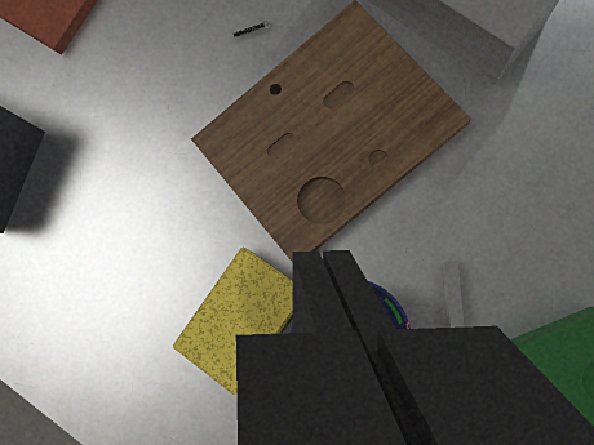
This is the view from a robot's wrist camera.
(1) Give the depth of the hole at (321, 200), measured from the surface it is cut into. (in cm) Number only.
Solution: 0.9
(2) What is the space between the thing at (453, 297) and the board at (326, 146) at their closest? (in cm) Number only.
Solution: 7.4
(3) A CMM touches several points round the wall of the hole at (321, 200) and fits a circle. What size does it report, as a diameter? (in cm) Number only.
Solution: 4.0
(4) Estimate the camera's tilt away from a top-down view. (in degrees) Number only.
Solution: 11
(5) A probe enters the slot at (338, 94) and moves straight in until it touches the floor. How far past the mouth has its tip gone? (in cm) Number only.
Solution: 0.5
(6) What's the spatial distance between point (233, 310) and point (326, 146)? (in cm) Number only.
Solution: 15.7
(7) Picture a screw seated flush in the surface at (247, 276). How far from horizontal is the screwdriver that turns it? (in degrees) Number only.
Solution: 90
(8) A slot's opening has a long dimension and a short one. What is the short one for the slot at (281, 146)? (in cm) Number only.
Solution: 1.3
